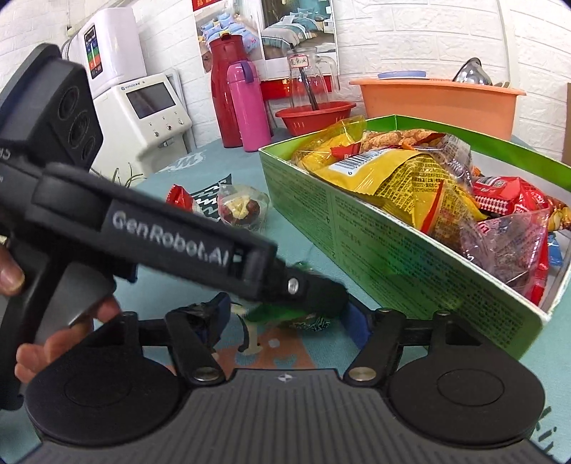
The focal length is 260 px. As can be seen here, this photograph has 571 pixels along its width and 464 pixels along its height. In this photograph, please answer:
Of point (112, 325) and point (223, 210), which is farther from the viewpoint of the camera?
point (223, 210)

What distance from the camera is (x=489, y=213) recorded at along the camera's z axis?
0.451 ft

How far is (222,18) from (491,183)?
0.763 meters

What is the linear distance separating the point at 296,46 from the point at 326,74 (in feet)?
0.374

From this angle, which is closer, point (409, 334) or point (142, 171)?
point (409, 334)

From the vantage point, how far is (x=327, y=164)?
258 millimetres

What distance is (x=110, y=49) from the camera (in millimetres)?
506

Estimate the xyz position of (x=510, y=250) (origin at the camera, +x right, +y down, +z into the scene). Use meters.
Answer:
(0.114, 0.009, 0.100)

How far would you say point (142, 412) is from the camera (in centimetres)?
3.9

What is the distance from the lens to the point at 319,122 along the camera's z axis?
1.690 ft

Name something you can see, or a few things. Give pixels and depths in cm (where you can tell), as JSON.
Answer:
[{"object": "red flask", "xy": [225, 96]}, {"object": "orange tub", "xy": [439, 104], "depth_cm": 32.7}, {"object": "clear-wrapped snack", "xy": [243, 209]}, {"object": "red basin", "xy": [314, 116], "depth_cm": 50.4}, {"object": "red packet", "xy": [180, 198]}, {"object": "pink bottle", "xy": [248, 107], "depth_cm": 50.0}]

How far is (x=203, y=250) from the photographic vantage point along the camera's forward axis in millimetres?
65

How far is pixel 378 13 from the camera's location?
44.7 cm

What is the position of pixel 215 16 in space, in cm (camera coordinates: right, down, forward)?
(-20.3, -61.1, 54.9)

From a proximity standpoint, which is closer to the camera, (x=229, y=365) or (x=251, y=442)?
(x=251, y=442)

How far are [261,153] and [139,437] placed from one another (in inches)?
10.33

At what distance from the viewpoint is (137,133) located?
60.6cm

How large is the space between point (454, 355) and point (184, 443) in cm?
6.7
